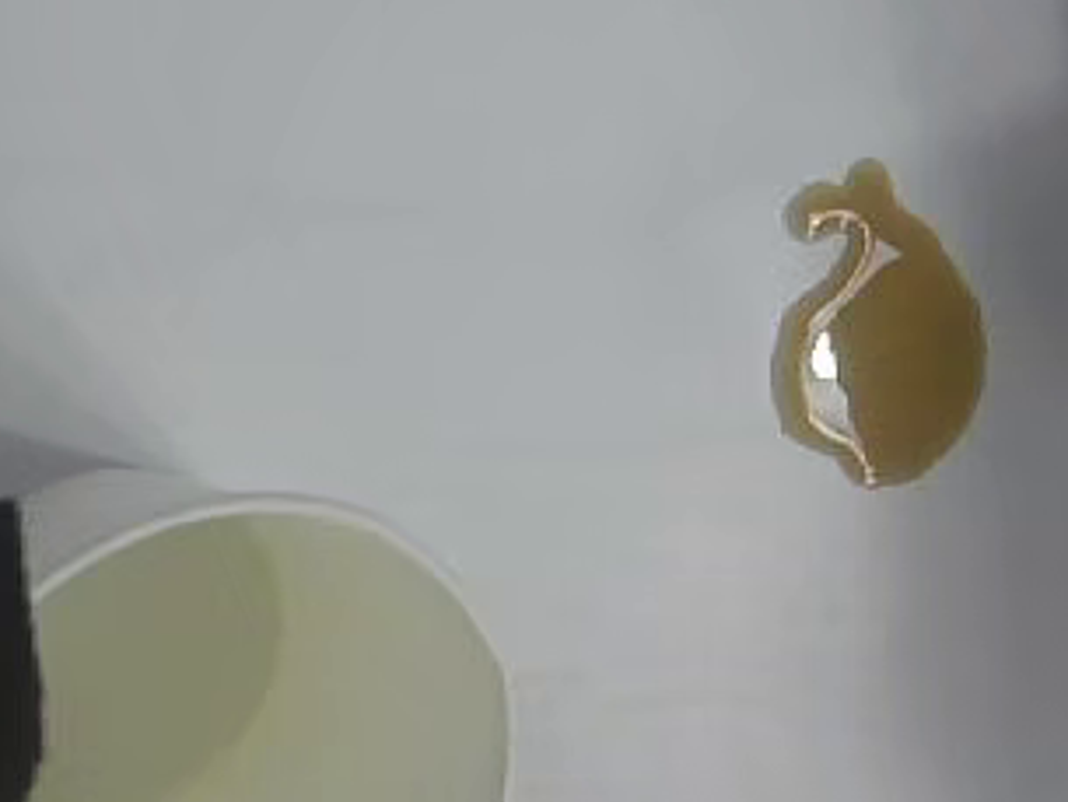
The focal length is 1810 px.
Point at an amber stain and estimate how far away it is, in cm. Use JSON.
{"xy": [880, 355], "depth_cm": 33.1}
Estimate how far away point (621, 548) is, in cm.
30.8
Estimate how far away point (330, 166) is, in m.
0.283
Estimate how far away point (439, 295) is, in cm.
29.2
